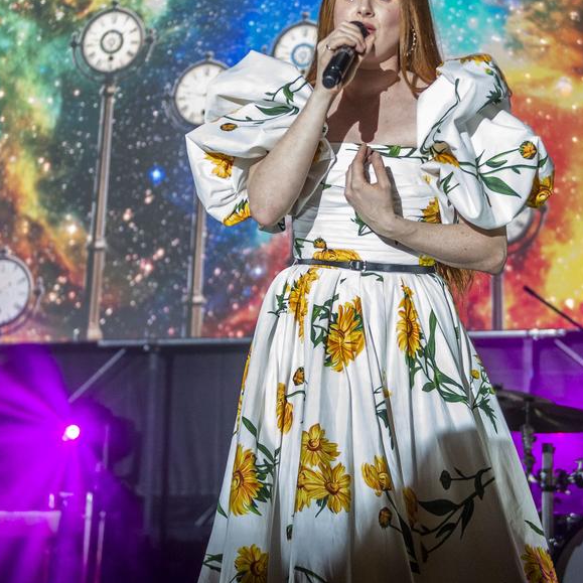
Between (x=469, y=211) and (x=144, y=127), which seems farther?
(x=144, y=127)

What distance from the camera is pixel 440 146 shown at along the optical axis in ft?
4.43

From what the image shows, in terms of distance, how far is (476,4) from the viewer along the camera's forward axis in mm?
3936

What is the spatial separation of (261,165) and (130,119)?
305cm

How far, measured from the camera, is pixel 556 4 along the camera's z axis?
3858 mm

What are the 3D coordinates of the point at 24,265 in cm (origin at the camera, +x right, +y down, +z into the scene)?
(-121, -12, 423)

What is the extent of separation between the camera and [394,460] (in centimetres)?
120

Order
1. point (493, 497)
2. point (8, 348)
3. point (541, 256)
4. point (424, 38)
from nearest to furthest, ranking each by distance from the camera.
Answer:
point (493, 497) < point (424, 38) < point (541, 256) < point (8, 348)

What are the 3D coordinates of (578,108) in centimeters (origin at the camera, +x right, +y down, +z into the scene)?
(118, -75, 380)

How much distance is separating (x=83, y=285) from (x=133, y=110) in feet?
2.74

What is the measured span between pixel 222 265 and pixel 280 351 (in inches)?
108

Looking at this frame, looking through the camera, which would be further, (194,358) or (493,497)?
(194,358)

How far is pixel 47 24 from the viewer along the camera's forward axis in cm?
441

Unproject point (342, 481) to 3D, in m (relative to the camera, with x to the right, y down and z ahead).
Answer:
(0.06, 0.24, 1.17)

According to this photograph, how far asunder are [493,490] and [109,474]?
320 cm

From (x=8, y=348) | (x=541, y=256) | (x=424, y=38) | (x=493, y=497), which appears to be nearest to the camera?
(x=493, y=497)

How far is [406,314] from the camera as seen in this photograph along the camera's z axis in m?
1.29

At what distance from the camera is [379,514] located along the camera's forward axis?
115 cm

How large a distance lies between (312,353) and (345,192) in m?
0.24

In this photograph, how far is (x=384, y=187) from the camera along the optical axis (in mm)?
1303

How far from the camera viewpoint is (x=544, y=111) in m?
3.83

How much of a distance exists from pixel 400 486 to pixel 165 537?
3.19 metres

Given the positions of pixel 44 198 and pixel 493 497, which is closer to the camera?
pixel 493 497
